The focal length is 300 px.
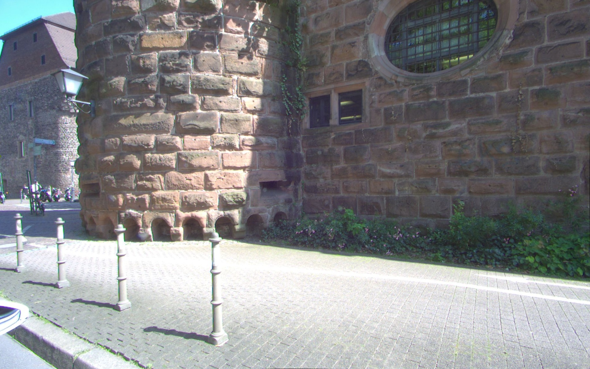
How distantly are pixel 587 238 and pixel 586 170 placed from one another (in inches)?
53.0

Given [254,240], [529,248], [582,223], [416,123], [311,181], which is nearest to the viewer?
[529,248]

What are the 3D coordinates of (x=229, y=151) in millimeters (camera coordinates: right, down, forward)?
(-1541, -870, 7002)

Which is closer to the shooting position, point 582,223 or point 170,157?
point 582,223

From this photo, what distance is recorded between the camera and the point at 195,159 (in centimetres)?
669

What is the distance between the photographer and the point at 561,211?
5.38 m

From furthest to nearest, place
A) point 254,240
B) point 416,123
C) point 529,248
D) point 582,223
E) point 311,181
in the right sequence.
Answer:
point 311,181
point 254,240
point 416,123
point 582,223
point 529,248

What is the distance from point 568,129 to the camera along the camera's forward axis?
535 centimetres

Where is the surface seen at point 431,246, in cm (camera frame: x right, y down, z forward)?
(279, 111, 619)

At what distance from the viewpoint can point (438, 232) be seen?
20.9 ft

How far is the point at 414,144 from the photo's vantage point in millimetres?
6671

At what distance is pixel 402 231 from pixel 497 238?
159 centimetres

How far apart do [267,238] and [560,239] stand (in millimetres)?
5576

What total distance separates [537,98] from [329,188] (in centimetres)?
447

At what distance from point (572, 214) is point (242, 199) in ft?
20.7

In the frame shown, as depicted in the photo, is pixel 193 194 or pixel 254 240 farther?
pixel 254 240

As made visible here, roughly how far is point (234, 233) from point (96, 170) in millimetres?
3684

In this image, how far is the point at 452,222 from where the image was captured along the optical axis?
533 centimetres

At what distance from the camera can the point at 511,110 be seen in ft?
18.8

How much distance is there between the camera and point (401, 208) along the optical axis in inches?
268

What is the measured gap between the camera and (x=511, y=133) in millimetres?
5767

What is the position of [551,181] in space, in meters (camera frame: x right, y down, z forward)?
(4.64, -0.15, 5.47)

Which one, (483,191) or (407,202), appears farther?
(407,202)
